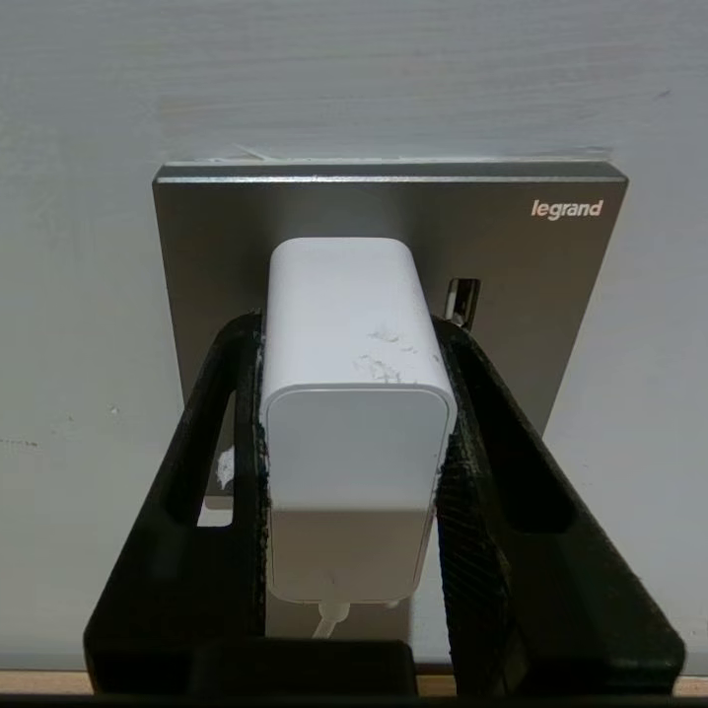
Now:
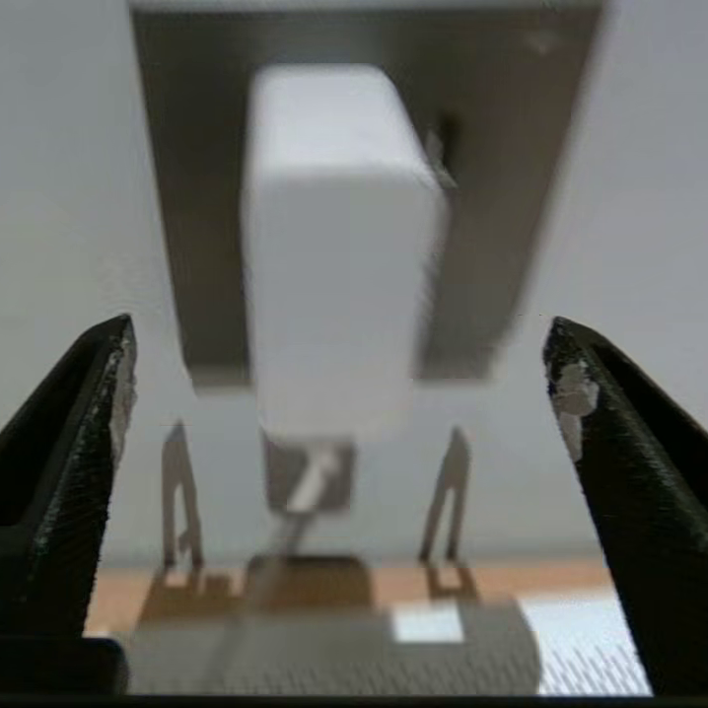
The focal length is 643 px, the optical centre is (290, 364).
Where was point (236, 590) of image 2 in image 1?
hidden
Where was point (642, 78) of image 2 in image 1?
[686, 221]
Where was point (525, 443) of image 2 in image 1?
hidden
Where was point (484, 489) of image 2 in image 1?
hidden
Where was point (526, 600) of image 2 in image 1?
out of view
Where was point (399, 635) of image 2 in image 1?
out of view
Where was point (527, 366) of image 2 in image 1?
hidden
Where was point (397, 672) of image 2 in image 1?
out of view
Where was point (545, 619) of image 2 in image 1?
out of view
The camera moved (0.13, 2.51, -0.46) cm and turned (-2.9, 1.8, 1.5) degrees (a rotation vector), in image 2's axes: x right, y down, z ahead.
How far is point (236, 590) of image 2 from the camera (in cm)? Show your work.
In image 1: hidden, so can't triangulate
Depth by eye ≈ 26.7 cm
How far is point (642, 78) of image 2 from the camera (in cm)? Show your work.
In image 1: (686, 221)
Lens distortion: small
Corrected for the turn = (686, 221) rotated by (2.9, -1.8, -1.5) degrees = (659, 179)
Shift in y = 179 - 78 = 101 px
Pixels from centre = 179 - 364 = -185 px
Depth = (focal length * move down - pixels from centre * move ahead) / shift = (643 * 2.51 - (-185) * (-0.46)) / 101 = (1613.93 - 85.1) / 101 = 1528.83 / 101 = 15.1 cm
